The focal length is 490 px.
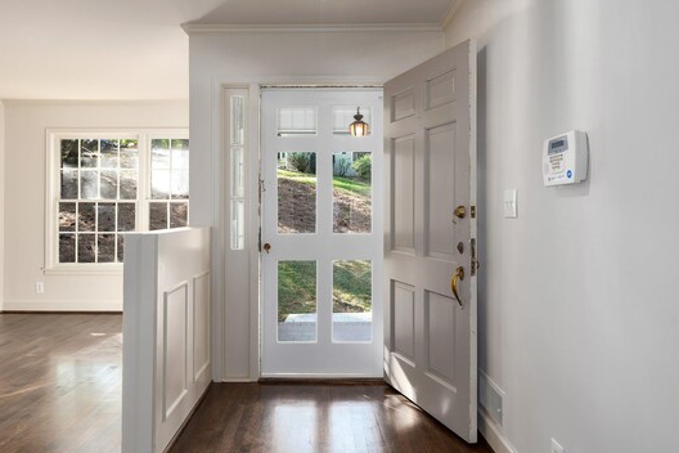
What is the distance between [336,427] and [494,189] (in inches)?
61.9

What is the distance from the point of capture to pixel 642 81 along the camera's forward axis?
1339 mm

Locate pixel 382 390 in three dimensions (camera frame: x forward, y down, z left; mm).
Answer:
(3452, 1124, -293)

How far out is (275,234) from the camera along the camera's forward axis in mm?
3665

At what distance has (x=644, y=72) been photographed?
1.33 m

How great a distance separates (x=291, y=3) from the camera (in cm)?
315

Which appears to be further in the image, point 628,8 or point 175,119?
point 175,119

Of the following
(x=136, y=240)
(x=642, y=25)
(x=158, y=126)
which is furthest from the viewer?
(x=158, y=126)

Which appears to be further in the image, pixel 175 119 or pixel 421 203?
pixel 175 119

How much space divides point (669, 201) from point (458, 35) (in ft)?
7.50

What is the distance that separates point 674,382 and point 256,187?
277cm

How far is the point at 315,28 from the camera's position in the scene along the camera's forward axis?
11.6 ft

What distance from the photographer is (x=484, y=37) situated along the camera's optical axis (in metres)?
2.67

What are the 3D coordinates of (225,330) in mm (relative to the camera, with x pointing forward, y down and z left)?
(3550, 741, 819)

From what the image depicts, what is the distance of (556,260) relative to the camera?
6.22ft

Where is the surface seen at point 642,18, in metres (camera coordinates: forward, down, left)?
(1.33, -0.56, -0.81)

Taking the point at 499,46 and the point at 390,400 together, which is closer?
the point at 499,46

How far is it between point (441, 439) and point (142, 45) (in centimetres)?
363

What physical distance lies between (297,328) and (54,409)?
1.63 meters

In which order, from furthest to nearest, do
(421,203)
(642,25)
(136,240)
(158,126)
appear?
(158,126), (421,203), (136,240), (642,25)

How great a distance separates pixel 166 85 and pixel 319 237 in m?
2.78

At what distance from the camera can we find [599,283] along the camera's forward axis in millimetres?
1582

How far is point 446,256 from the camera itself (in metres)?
2.81
